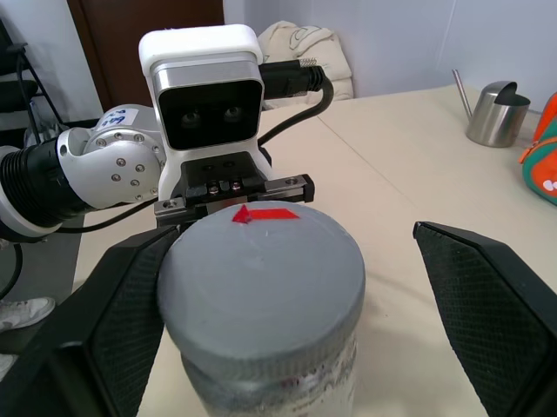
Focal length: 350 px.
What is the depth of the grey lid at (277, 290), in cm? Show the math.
Real size ≈ 4.7 cm
Opposite edges: (158, 290), (364, 290)
Size in pixels = 364 - 158 = 206 px
Depth = focal length · real size / size in pixels = 350 · 4.7 / 206 = 8.0 cm
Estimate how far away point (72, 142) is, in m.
0.231
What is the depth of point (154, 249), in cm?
8.0
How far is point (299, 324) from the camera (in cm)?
7.1
